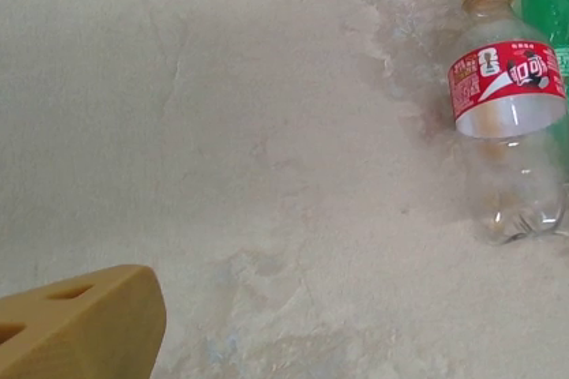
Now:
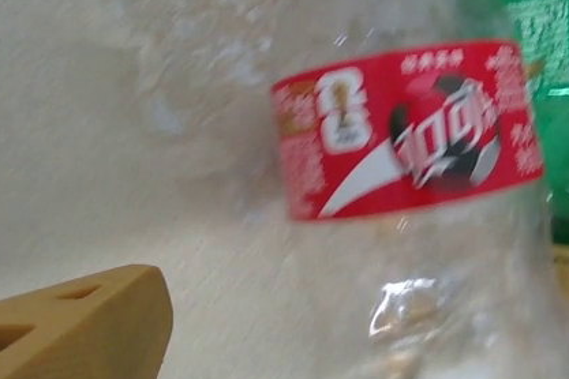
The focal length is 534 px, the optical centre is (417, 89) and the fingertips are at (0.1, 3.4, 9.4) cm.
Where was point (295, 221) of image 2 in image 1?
[464, 112]
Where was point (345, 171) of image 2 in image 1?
[489, 82]
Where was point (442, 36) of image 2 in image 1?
[525, 40]
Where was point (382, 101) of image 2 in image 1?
[504, 58]
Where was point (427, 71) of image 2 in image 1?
[521, 48]
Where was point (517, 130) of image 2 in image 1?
[556, 78]
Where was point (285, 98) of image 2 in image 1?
[461, 65]
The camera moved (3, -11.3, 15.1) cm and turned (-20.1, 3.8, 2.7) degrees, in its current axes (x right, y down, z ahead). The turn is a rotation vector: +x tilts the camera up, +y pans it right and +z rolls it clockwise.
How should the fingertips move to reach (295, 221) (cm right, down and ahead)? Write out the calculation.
In image 1: (464, 112)
Lens distortion: small
Without the rotation = (464, 112) rotated by (20.1, -3.8, -2.7) degrees = (426, -82)
Parallax in y = -82 - 221 = -303 px
Pixels from centre = -82 - 89 = -171 px
Depth = (focal length * move down - pixels from centre * move ahead) / parallax = (534 * (-11.3) - (-171) * 15.1) / (-303) = (-6034.2 - (-2582.1)) / (-303) = -3452.1 / (-303) = 11.4 cm
Right of the camera = (x - centre x) * depth / focal length = (295 - 417) * 11.4 / 534 = -2.6 cm
Down from the camera = (y - centre y) * depth / focal length = (221 - 89) * 11.4 / 534 = 2.8 cm
Offset = (right, down, depth) - fingertips = (-2.6, 2.8, 11.4) - (0.1, 3.4, 9.4) = (-2.7, -0.6, 2.0) cm
Would closing now pinch that exact spot? no
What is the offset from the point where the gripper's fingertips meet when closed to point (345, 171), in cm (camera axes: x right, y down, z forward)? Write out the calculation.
In image 1: (489, 82)
Lens distortion: small
Without the rotation = (489, 82) rotated by (20.1, -3.8, -2.7) degrees = (452, -117)
Parallax in y = -117 - 171 = -288 px
Pixels from centre = -117 - 89 = -206 px
Depth = (focal length * move down - pixels from centre * move ahead) / parallax = (534 * (-11.3) - (-206) * 15.1) / (-288) = (-6034.2 - (-3110.6)) / (-288) = -2923.6 / (-288) = 10.2 cm
Right of the camera = (x - centre x) * depth / focal length = (345 - 417) * 10.2 / 534 = -1.4 cm
Down from the camera = (y - centre y) * depth / focal length = (171 - 89) * 10.2 / 534 = 1.6 cm
Offset = (right, down, depth) - fingertips = (-1.4, 1.6, 10.2) - (0.1, 3.4, 9.4) = (-1.5, -1.8, 0.8) cm
Would closing now pinch that exact spot? maybe
